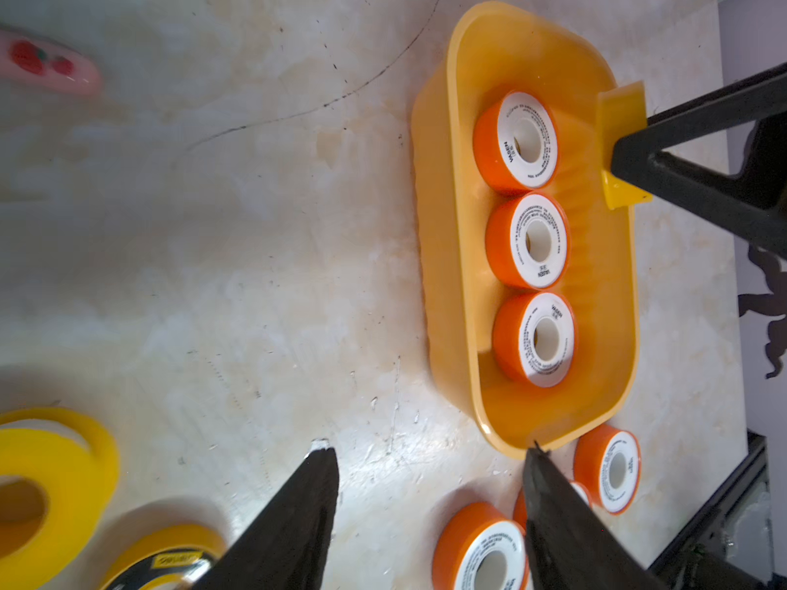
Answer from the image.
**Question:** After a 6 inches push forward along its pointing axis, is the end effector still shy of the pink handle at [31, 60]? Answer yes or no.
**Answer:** No.

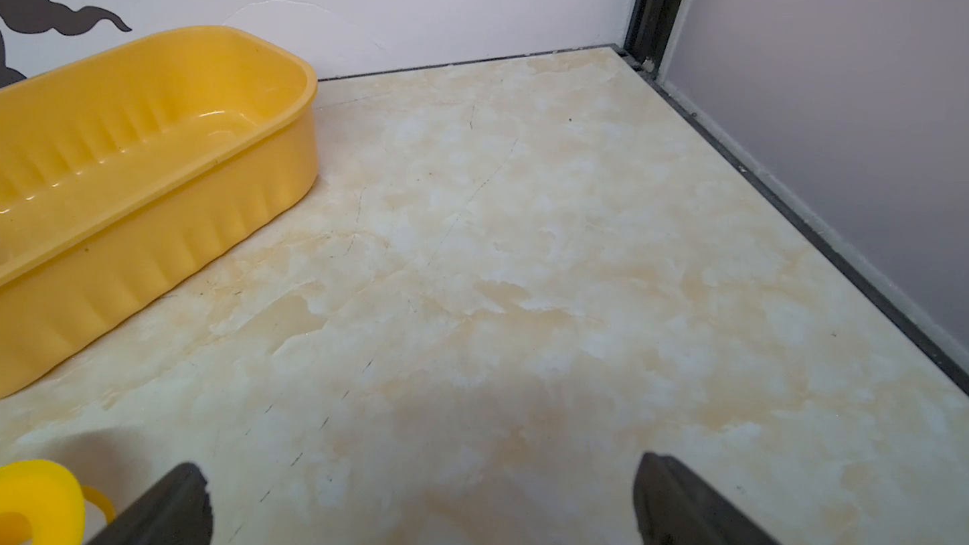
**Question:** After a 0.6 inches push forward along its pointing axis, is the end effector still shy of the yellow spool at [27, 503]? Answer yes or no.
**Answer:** Yes.

